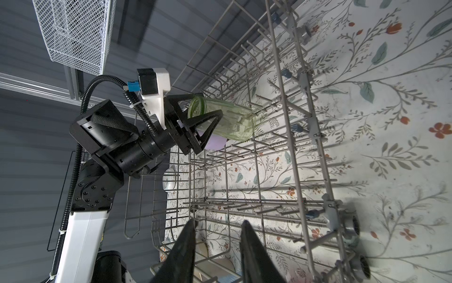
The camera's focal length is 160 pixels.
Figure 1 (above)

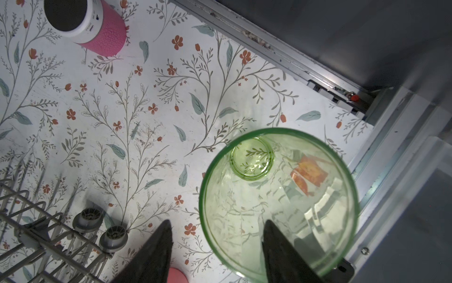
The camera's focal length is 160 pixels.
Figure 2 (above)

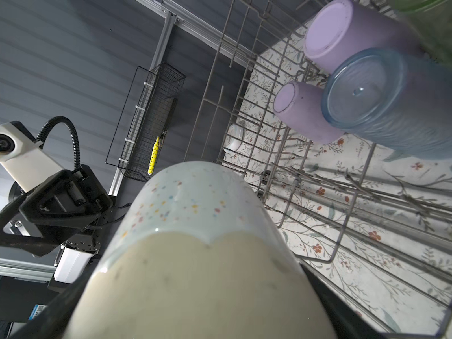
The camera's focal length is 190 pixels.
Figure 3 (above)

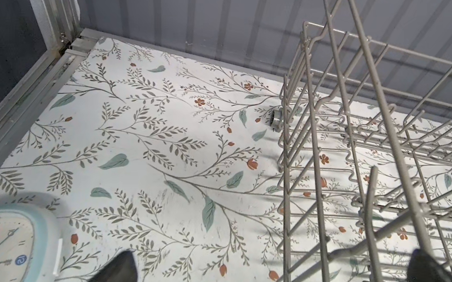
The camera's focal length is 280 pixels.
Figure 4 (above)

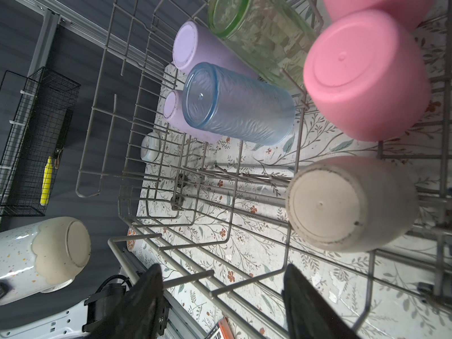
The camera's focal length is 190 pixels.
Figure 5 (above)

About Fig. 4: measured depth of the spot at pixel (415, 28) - 0.418 metres.
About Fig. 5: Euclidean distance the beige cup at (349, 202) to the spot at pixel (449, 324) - 0.175 metres.
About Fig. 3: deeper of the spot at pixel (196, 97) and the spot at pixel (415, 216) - The spot at pixel (196, 97).
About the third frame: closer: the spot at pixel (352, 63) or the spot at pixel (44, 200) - The spot at pixel (44, 200).
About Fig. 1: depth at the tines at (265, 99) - 0.405 metres.
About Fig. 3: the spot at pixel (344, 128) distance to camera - 0.192 metres.
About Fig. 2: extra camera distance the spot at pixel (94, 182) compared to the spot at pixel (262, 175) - 0.038 metres.
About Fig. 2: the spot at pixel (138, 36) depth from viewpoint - 0.226 metres.
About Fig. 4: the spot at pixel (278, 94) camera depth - 0.487 metres.
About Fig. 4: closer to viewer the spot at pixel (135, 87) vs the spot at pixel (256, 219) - The spot at pixel (256, 219).
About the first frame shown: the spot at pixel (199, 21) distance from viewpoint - 0.446 metres.
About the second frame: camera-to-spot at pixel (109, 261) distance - 0.263 metres.
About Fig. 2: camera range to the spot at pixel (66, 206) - 0.263 metres.
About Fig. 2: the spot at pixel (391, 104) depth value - 0.198 metres.
